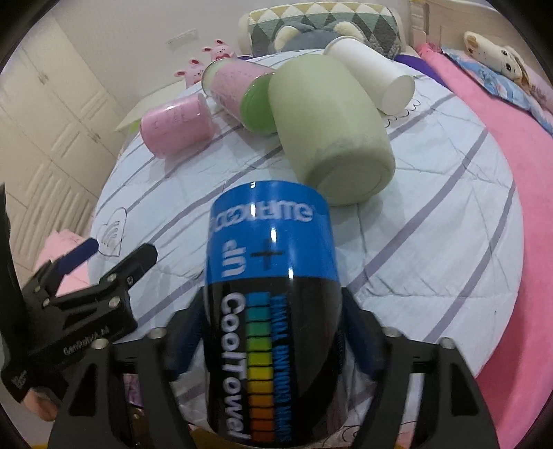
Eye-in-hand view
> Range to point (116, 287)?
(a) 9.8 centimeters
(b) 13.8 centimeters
(a) 9.8 centimeters
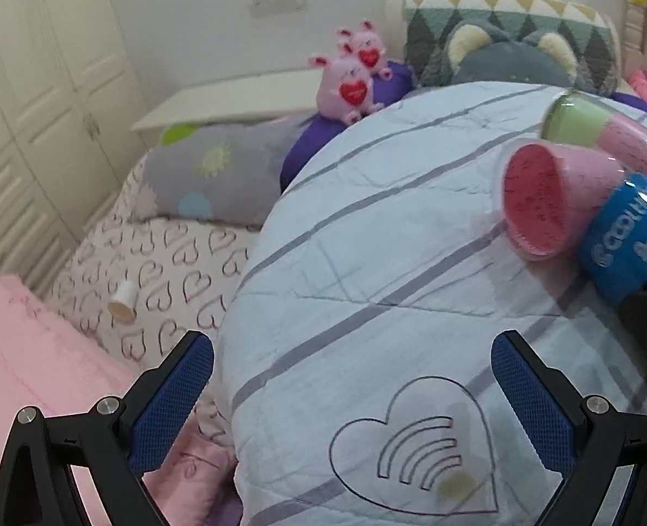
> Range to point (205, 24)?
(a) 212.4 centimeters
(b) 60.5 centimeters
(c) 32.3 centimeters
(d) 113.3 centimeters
(d) 113.3 centimeters
